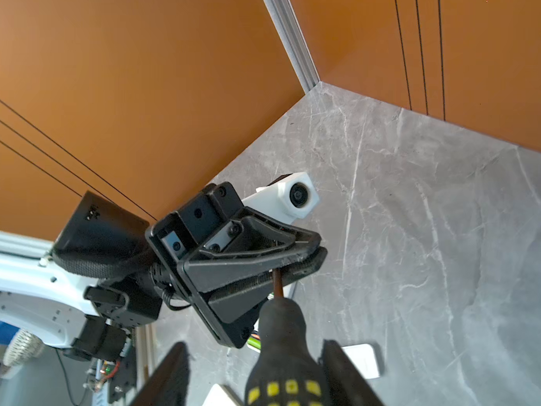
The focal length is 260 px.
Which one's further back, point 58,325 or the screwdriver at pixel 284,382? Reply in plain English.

Of the two, point 58,325 and the screwdriver at pixel 284,382, the farther is point 58,325.

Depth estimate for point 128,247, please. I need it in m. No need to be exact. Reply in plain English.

The camera is separated from point 128,247 by 0.22 metres.

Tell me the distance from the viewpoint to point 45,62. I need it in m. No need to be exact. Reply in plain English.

In this image, the depth of point 45,62 is roughly 0.52 metres.

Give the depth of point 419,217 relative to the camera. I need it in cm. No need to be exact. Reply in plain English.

Looking through the camera, point 419,217 is about 43 centimetres away.

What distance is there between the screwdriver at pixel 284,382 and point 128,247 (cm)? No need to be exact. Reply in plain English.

The distance from the screwdriver at pixel 284,382 to point 128,247 is 20 centimetres.

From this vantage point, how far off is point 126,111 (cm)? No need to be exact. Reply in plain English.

The estimated depth of point 126,111 from the camera is 63 centimetres.

